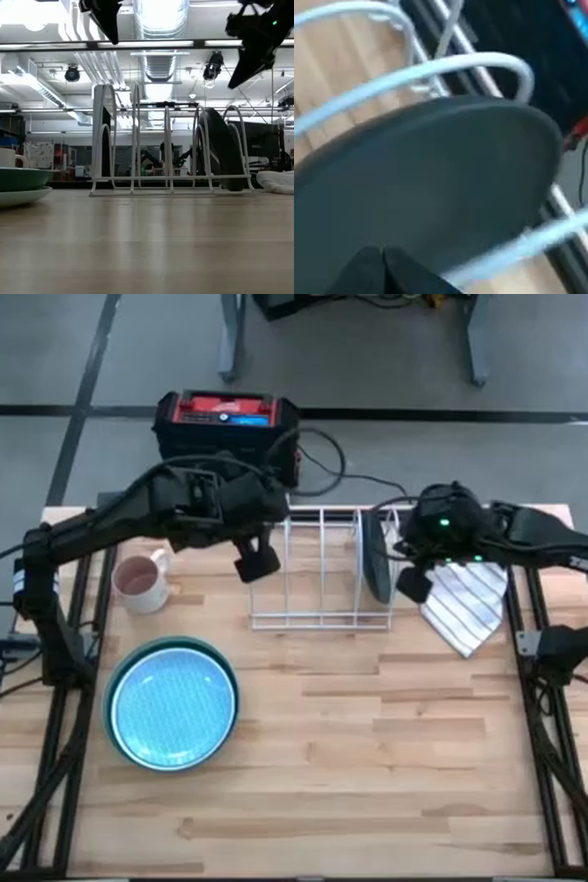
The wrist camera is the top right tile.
Q1. Is pixel <455, 49> nearer to the point the photo was taken from than pixel <473, 117>?
A1. Nope.

Q2. Would you say pixel <325, 39> or pixel <578, 202> is farther from the camera?
A2. Pixel <578, 202>.

Q3. Give me the depth of pixel <380, 274>.
A3. 88 mm.

Q4. At what distance from the camera does pixel <353, 58> appear?
A4. 398 mm.

